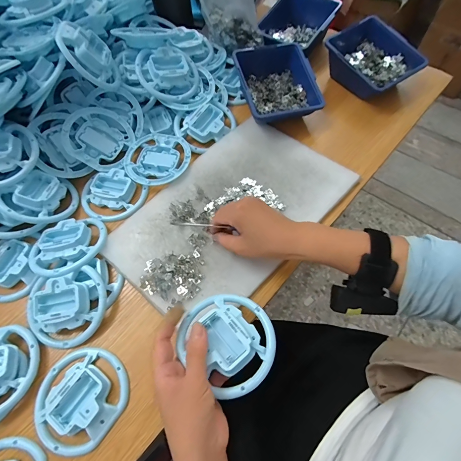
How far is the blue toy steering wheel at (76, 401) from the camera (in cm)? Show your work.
Opposite edges: (82, 348), (81, 455)
Actual size ≈ 12.1 cm
Size in pixels = √((82 − 81)² + (455 − 348)²) = 107 px
Focal length ≈ 290 px
Depth = focal length × actual size ÷ size in pixels = 290 × 12.1 ÷ 107 = 32.8 cm
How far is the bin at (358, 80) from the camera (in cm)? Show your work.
Opposite edges: (333, 79), (403, 37)
Actual size ≈ 14.7 cm
Size in pixels = √((403 − 333)² + (79 − 37)²) = 82 px
Depth = focal length × actual size ÷ size in pixels = 290 × 14.7 ÷ 82 = 52.0 cm
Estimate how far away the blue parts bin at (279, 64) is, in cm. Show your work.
Opposite edges: (269, 45), (290, 118)
Actual size ≈ 12.9 cm
Size in pixels = √((290 − 269)² + (118 − 45)²) = 76 px
Depth = focal length × actual size ÷ size in pixels = 290 × 12.9 ÷ 76 = 49.2 cm
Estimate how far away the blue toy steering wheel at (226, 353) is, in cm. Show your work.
Opposite edges: (226, 294), (226, 400)
Actual size ≈ 11.1 cm
Size in pixels = 400 − 294 = 106 px
Depth = focal length × actual size ÷ size in pixels = 290 × 11.1 ÷ 106 = 30.4 cm
